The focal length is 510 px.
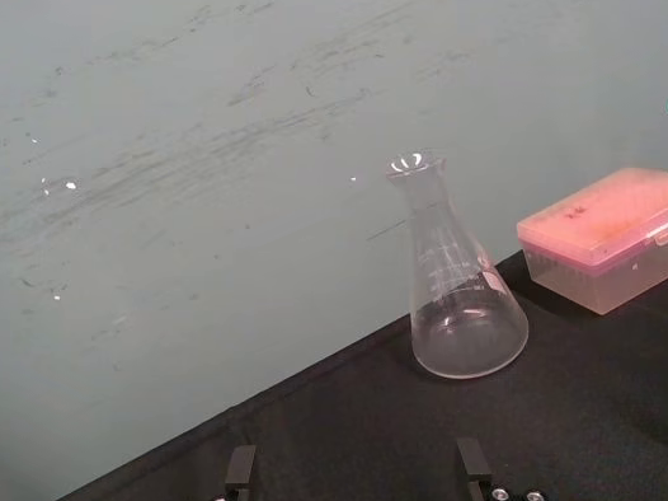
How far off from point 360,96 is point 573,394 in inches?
17.27

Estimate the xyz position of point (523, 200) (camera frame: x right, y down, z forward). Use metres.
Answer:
(0.269, -0.071, 0.714)

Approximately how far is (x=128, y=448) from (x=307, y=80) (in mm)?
515

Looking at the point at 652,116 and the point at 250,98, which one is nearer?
the point at 250,98

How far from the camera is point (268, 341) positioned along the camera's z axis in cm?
66.2

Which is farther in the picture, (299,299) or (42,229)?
(299,299)

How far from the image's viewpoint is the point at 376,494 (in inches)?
10.87

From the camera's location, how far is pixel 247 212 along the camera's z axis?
609 millimetres

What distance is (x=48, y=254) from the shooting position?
1.835 feet

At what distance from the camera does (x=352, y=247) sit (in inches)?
25.96

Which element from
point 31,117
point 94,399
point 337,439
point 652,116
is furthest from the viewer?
point 652,116

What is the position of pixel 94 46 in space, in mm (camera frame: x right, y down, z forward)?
(-245, -209, 523)

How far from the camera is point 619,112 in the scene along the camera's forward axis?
0.72 meters

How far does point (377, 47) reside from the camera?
0.60 metres

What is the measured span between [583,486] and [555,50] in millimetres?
604

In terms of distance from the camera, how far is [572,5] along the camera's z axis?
65.5 cm

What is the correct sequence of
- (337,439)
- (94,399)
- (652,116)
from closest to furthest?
(337,439), (94,399), (652,116)

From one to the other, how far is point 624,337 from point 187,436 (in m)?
0.34

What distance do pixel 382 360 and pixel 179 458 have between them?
6.96 inches

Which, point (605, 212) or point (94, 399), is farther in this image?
point (94, 399)

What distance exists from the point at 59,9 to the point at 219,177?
0.734ft

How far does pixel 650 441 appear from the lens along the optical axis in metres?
0.23

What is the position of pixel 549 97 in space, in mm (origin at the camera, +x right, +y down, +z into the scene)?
(291, -207, 684)
